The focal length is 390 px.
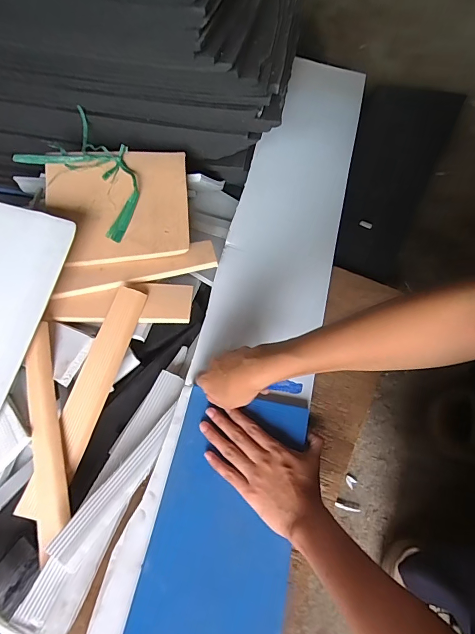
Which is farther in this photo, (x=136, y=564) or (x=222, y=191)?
(x=222, y=191)

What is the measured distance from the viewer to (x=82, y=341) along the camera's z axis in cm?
50.6

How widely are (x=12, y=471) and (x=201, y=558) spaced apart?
254 mm

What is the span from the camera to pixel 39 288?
0.503 meters

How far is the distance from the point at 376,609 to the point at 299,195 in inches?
21.06

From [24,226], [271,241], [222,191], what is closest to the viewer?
[24,226]

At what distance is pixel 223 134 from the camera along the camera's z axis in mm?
559

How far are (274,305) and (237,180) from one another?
253 mm

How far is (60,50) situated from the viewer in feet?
1.673

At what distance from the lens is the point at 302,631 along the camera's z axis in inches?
18.57

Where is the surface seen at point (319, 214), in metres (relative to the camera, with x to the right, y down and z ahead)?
(0.136, -0.170, 0.613)

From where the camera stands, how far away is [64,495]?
0.465 metres

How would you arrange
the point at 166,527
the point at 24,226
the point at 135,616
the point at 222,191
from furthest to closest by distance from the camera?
the point at 222,191 > the point at 24,226 > the point at 166,527 > the point at 135,616

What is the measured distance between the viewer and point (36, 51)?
52.1 cm

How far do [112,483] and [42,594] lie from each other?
0.359 ft

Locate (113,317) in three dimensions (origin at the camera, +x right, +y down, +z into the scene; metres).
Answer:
(-0.159, -0.002, 0.520)

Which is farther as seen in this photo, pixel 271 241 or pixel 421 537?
pixel 271 241

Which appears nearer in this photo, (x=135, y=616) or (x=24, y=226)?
(x=135, y=616)

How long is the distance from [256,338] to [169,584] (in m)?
0.294

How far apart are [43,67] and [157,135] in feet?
0.549

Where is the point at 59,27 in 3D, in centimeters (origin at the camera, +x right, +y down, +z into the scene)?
(-21.9, -36.1, 48.0)

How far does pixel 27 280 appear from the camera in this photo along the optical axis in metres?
0.509

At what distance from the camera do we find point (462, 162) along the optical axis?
0.813m
